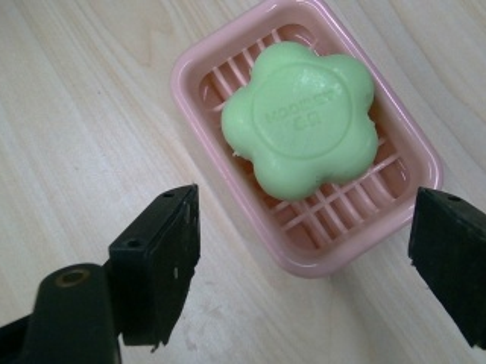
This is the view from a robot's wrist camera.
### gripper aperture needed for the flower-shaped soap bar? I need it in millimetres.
It's about 57 mm across.

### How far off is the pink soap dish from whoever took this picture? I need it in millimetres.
Somewhere near 156 mm.

